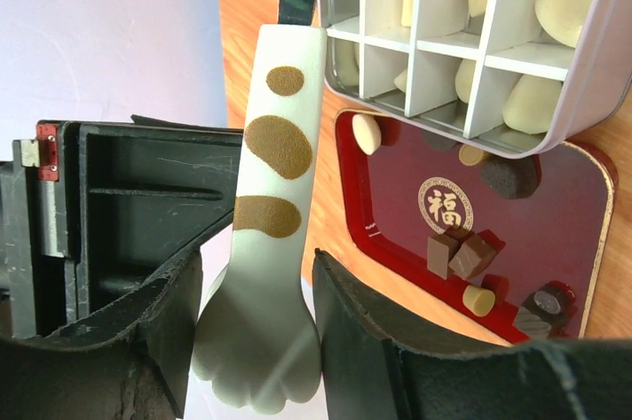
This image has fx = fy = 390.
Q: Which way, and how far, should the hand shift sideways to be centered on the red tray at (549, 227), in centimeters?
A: For the red tray at (549, 227): 19.0 centimeters right.
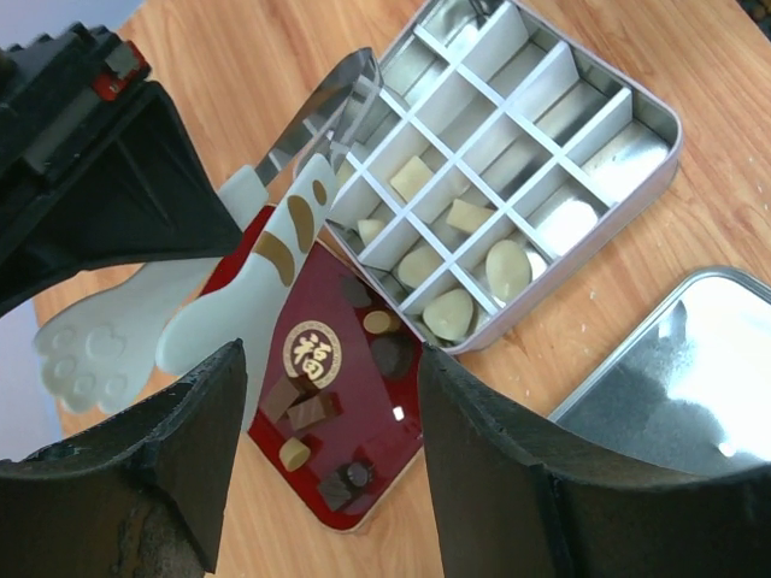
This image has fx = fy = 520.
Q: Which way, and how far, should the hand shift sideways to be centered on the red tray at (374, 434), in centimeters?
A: For the red tray at (374, 434): 3.0 centimeters right.
